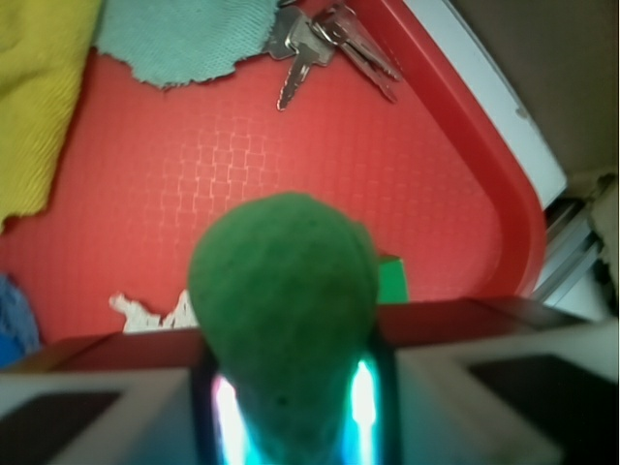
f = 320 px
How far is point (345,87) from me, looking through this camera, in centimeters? It's 17.4 cm away.
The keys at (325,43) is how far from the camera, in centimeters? 16.9 cm from the camera.
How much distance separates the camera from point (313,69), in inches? Maybe 6.7 in.
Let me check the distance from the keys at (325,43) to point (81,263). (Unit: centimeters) About 17.5 cm.
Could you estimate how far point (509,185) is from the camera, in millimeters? I'd estimate 174 mm.
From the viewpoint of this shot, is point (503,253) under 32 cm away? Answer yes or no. yes
